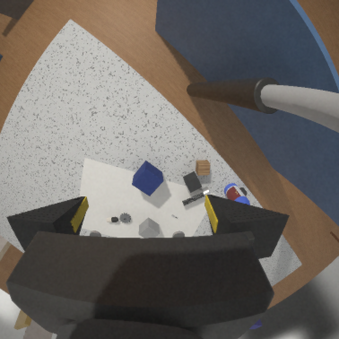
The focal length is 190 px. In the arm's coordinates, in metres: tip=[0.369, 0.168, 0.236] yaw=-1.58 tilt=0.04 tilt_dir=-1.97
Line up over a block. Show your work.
Block: pixel (147, 178)
Going straight down, the gripper lands at: (149, 121)
Error right in the picture: about -0.007 m
Error up in the picture: about -0.115 m
Picture right, in the arm's axes = (cos(yaw), sin(yaw)) = (cos(-1.58), sin(-1.58)) = (-0.009, -1.000)
Picture up, in the arm's axes = (-sin(yaw), cos(yaw)) = (1.000, -0.009)
Move = error right * picture right + error up * picture up = -0.007 * (-0.009, -1.000) + (-0.115) * (1.000, -0.009) = (-0.115, 0.008) m
New position = tip + move = (0.369, 0.168) + (-0.115, 0.008) = (0.254, 0.176) m
Distance to move = sqrt((-0.115)^2 + 0.008^2) = 0.115 m
Lined up to begin with (within 0.02 m)? 0.115 >= 0.02, so no
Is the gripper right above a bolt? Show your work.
Bolt: pixel (196, 196)
Going straight down, the gripper lands at: (149, 121)
Error right in the picture: about 0.115 m
Error up in the picture: about -0.188 m
Picture right, in the arm's axes = (cos(yaw), sin(yaw)) = (cos(-1.58), sin(-1.58)) = (-0.009, -1.000)
Picture up, in the arm's axes = (-sin(yaw), cos(yaw)) = (1.000, -0.009)
Move = error right * picture right + error up * picture up = 0.115 * (-0.009, -1.000) + (-0.188) * (1.000, -0.009) = (-0.189, -0.113) m
New position = tip + move = (0.369, 0.168) + (-0.189, -0.113) = (0.180, 0.055) m
Distance to move = sqrt((-0.189)^2 + (-0.113)^2) = 0.220 m
Lined up (within 0.02 m)? 0.220 >= 0.02, so no
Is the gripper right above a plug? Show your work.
Plug: pixel (112, 220)
Going straight down, the gripper lands at: (149, 121)
Error right in the picture: about -0.112 m
Error up in the picture: about -0.258 m
Picture right, in the arm's axes = (cos(yaw), sin(yaw)) = (cos(-1.58), sin(-1.58)) = (-0.009, -1.000)
Picture up, in the arm's axes = (-sin(yaw), cos(yaw)) = (1.000, -0.009)
Move = error right * picture right + error up * picture up = -0.112 * (-0.009, -1.000) + (-0.258) * (1.000, -0.009) = (-0.257, 0.114) m
New position = tip + move = (0.369, 0.168) + (-0.257, 0.114) = (0.112, 0.282) m
Distance to move = sqrt((-0.257)^2 + 0.114^2) = 0.281 m
Lined up (within 0.02 m)? 0.281 >= 0.02, so no
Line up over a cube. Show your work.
Cube: pixel (192, 182)
Going straight down, the gripper lands at: (149, 121)
Error right in the picture: about 0.096 m
Error up in the picture: about -0.138 m
Picture right, in the arm's axes = (cos(yaw), sin(yaw)) = (cos(-1.58), sin(-1.58)) = (-0.009, -1.000)
Picture up, in the arm's axes = (-sin(yaw), cos(yaw)) = (1.000, -0.009)
Move = error right * picture right + error up * picture up = 0.096 * (-0.009, -1.000) + (-0.138) * (1.000, -0.009) = (-0.139, -0.095) m
New position = tip + move = (0.369, 0.168) + (-0.139, -0.095) = (0.230, 0.073) m
Distance to move = sqrt((-0.139)^2 + (-0.095)^2) = 0.168 m
Lined up to begin with (within 0.02 m)? 0.168 >= 0.02, so no
